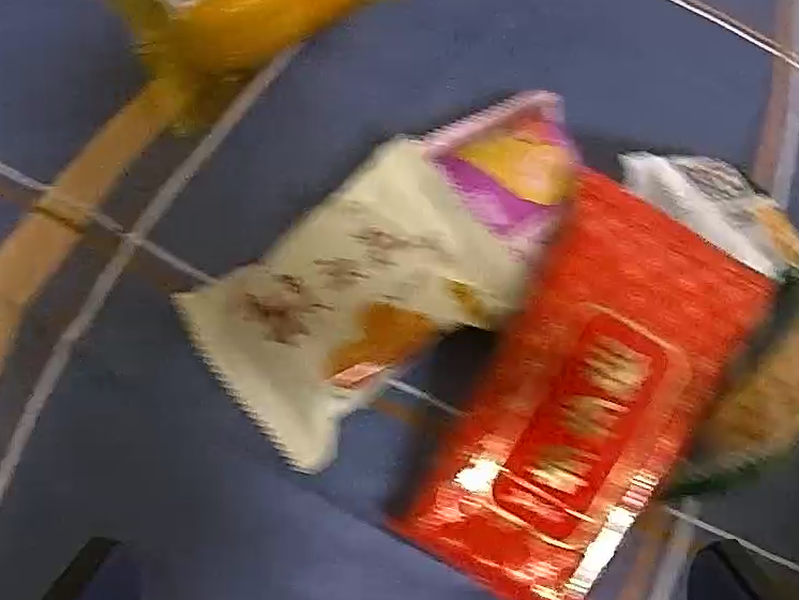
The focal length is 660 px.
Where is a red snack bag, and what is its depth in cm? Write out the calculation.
Location: (593, 392)
Edge pixels: (497, 354), (672, 463)
Size in pixels = √((672 - 497)² + (463 - 354)²) = 206 px
Actual size ≈ 5.4 cm
Depth = focal length · actual size / size in pixels = 660 · 5.4 / 206 = 17.3 cm
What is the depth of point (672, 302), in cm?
16.1
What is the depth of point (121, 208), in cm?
20.9
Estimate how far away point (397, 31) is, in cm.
24.2
